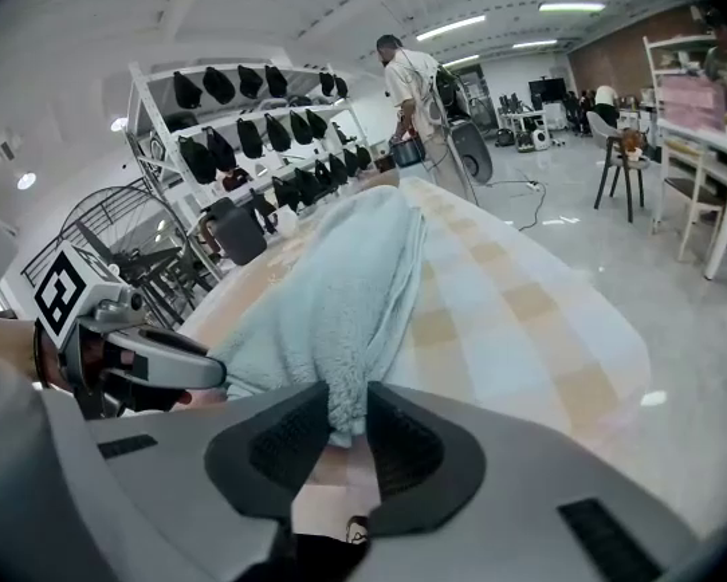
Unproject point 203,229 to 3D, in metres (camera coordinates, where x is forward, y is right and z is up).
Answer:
(0.478, -0.469, 0.177)

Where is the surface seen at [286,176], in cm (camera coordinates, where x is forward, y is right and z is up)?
(118.6, -51.2, 77.2)

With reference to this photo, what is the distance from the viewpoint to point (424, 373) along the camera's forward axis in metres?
0.118

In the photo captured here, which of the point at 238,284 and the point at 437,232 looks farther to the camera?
the point at 238,284

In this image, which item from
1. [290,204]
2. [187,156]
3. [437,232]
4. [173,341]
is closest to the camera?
[173,341]

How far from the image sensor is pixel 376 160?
179.9 cm

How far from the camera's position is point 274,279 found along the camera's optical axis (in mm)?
373

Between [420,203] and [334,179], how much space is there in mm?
1430

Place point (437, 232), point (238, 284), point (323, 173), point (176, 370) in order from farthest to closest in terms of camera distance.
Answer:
point (323, 173) → point (238, 284) → point (437, 232) → point (176, 370)

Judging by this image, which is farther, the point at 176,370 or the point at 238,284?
the point at 238,284

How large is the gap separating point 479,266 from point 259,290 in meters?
0.361

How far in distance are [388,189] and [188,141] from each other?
107.5 centimetres

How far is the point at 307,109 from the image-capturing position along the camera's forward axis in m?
1.266

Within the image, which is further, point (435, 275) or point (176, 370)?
point (435, 275)

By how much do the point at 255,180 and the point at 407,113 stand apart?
1129mm

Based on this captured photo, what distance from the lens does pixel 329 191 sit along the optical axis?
1.509m

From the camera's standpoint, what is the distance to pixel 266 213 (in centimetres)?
102.1

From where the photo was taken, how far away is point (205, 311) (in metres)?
0.415

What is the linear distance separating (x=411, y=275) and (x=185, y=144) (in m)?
1.189

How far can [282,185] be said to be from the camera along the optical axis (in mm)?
1110

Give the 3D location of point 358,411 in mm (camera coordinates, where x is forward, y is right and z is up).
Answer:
(109, -2, -70)

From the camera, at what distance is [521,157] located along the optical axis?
9.125 ft

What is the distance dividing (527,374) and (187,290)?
10.595ft
